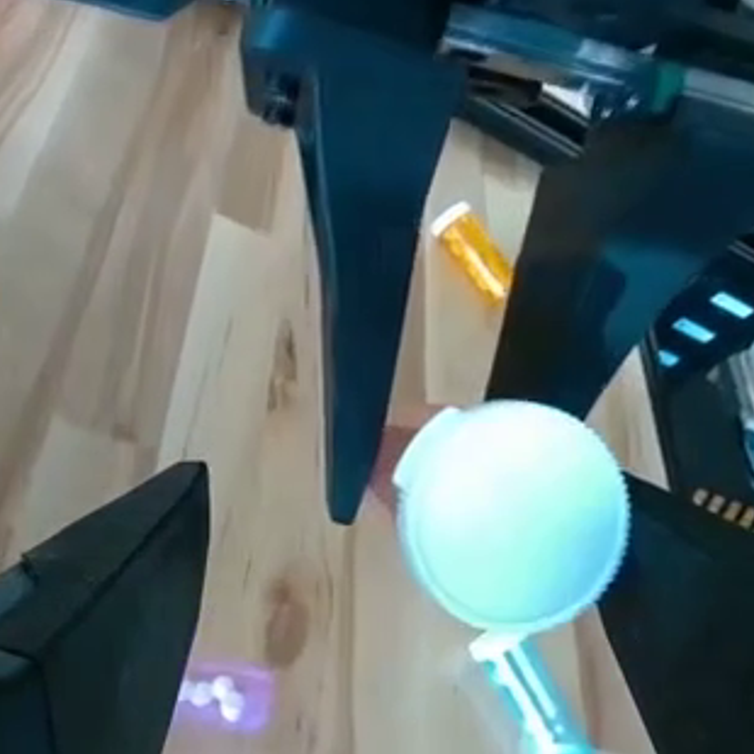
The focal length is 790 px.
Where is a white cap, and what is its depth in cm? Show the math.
Location: (514, 504)
Edge pixels: (503, 401), (525, 633)
Size in the image = sqrt((525 - 503)^2 + (633 - 401)^2) = 233 px
Real size ≈ 2.7 cm
Distance from the camera = focal length * real size / size in the image = 790 * 2.7 / 233 = 9.2 cm
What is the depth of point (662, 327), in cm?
72.8
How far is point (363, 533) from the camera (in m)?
0.351
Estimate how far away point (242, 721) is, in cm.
28.0
